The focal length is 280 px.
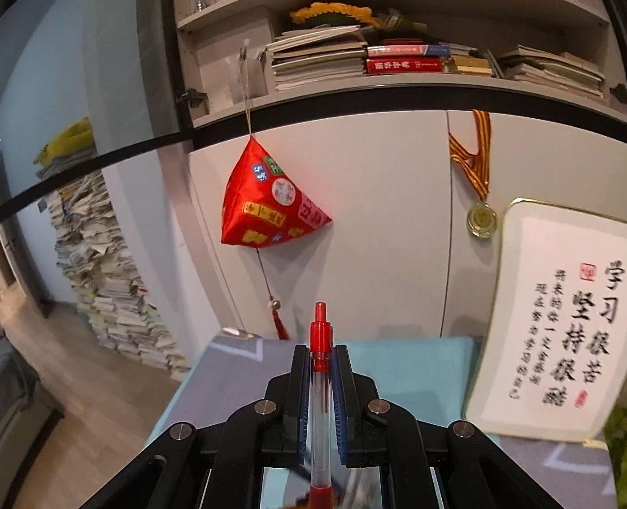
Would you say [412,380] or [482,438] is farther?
[412,380]

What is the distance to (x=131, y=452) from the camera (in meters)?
0.679

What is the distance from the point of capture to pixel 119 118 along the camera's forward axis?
0.369 meters

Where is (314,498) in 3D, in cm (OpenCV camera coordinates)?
(0.0, 11.6, 9.4)

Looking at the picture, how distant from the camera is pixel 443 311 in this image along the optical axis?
1.820ft

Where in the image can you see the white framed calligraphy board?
(559, 329)

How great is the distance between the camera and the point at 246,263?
2.047ft

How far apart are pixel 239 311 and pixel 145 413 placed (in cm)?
72.8

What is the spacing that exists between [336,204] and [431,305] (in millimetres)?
298

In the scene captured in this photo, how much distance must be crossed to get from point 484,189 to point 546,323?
293mm

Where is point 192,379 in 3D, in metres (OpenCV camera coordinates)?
(-0.185, 0.184, 0.358)

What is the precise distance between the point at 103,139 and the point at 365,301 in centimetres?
61.7

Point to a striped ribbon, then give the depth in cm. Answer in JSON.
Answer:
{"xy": [481, 171], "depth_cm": 39.5}

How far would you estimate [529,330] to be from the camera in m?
0.192

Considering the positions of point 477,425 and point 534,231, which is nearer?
point 534,231

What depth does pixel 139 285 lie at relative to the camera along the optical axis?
83.9cm

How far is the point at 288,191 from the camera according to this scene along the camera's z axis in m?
0.441

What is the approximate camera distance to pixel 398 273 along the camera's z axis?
1.778 feet

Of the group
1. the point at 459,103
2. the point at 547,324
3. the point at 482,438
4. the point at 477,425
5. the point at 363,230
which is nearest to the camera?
the point at 482,438
